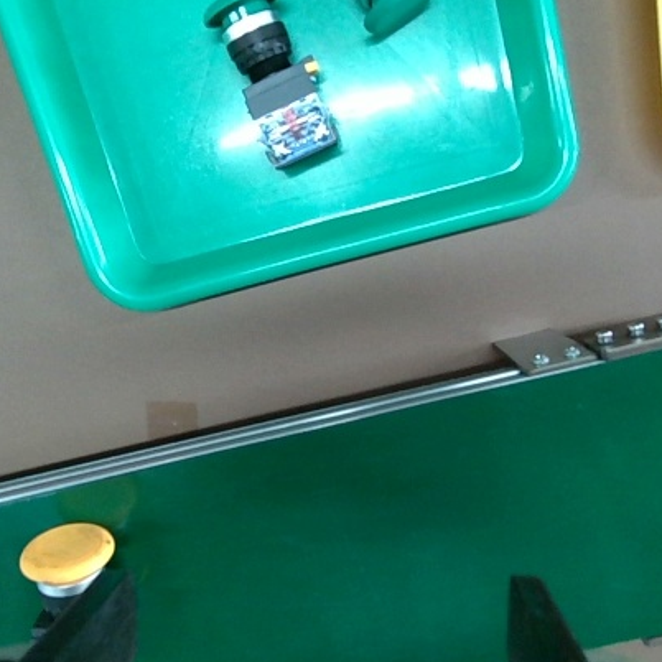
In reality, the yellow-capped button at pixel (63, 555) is 40 mm wide.
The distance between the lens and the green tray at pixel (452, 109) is 326 mm.
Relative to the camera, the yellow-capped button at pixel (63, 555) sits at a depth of 284 mm.
